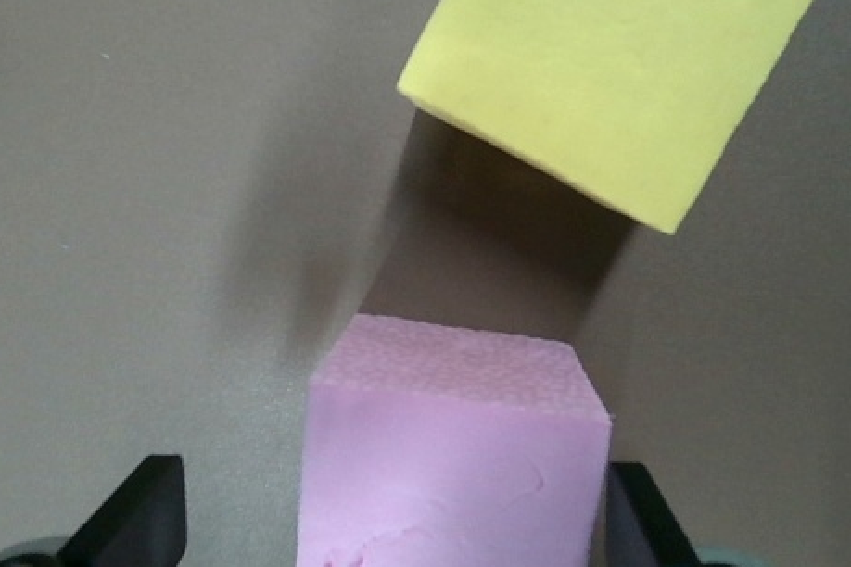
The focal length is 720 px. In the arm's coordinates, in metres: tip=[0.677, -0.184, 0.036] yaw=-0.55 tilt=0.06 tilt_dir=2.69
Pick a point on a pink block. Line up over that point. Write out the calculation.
Pink block: at (458, 441)
Going straight down, the gripper lands at: (396, 499)
Error right in the image ≈ 0.015 m
Error up in the image ≈ 0.022 m
Image right, in the arm's axes = (cos(yaw), sin(yaw)) = (cos(-0.55), sin(-0.55)) = (0.853, -0.523)
Image up, in the arm's axes = (-sin(yaw), cos(yaw)) = (0.523, 0.853)
Move = error right · image right + error up · image up = 0.015 · (0.853, -0.523) + 0.022 · (0.523, 0.853) = (0.024, 0.011) m
New position = tip + move = (0.677, -0.184) + (0.024, 0.011) = (0.701, -0.173) m
Distance to move = √(0.024² + 0.011²) = 0.026 m
Lined up before the move (within 0.02 m)? 0.026 ≥ 0.02, so no
